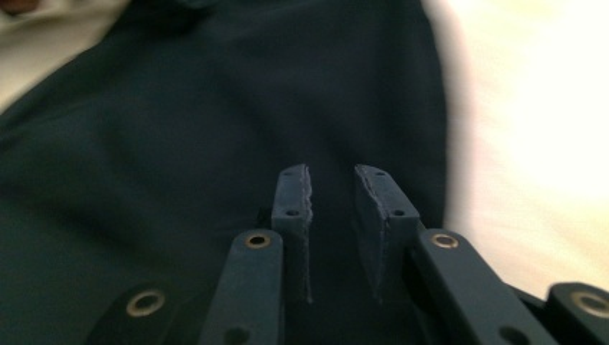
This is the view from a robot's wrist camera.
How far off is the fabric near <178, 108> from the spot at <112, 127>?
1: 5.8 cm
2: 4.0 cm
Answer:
2: 4.0 cm
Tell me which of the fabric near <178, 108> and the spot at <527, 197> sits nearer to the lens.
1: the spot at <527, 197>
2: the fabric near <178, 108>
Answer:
1: the spot at <527, 197>
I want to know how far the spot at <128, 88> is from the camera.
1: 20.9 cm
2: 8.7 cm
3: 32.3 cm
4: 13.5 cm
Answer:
1: 20.9 cm
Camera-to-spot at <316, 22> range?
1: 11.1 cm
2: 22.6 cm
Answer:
2: 22.6 cm
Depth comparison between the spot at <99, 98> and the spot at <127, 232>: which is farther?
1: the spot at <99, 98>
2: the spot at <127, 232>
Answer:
1: the spot at <99, 98>
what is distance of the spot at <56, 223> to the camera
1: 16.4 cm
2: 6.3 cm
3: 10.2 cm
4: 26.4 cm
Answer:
1: 16.4 cm
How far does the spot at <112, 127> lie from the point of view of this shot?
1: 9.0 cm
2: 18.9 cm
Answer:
2: 18.9 cm
